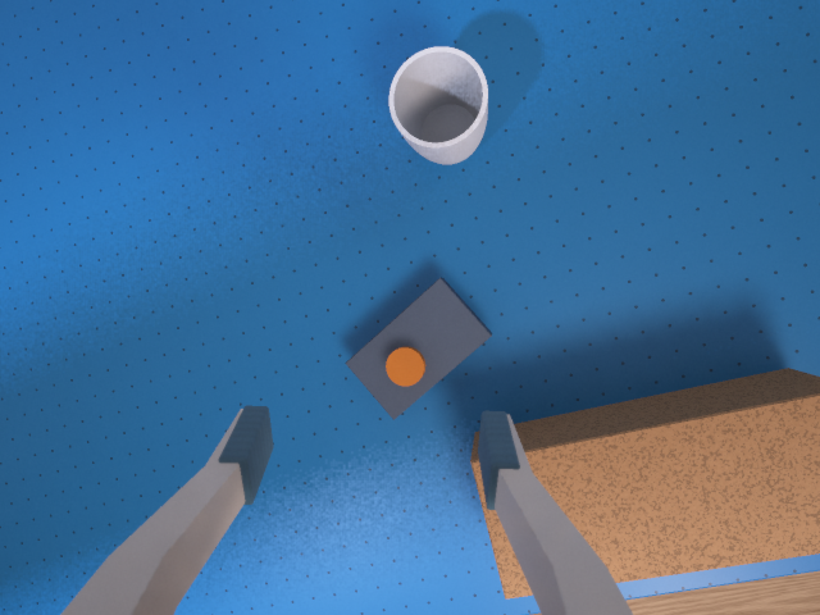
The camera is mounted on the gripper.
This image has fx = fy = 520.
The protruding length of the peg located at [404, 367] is 0.6 cm.
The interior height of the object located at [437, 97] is 5.4 cm.
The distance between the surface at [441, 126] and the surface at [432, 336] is 11.7 cm.
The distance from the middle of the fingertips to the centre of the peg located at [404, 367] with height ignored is 1.2 cm.
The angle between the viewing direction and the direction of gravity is 10 degrees.
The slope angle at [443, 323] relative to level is 0 degrees.
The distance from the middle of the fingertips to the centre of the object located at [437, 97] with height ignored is 13.1 cm.
